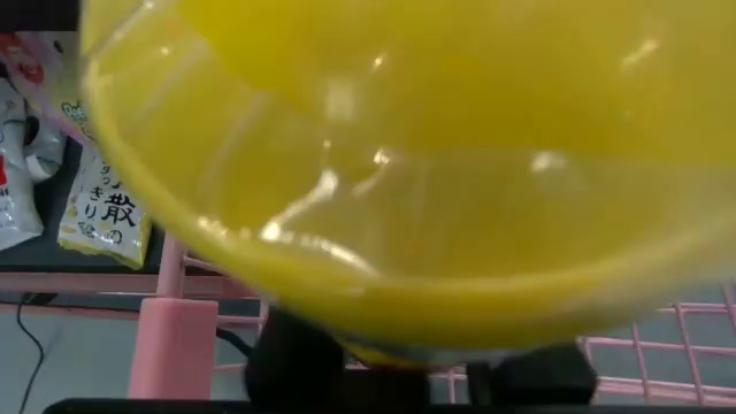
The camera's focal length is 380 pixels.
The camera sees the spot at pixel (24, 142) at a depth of 47.3cm.
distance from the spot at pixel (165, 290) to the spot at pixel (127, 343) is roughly 92.6cm
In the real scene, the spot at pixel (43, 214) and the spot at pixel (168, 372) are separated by 48.9cm, point to point.
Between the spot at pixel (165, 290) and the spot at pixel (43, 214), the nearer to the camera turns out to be the spot at pixel (165, 290).
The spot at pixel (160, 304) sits 13.1cm from the camera.
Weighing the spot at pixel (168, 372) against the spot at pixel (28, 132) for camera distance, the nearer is the spot at pixel (168, 372).
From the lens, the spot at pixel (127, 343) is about 87.6cm away.
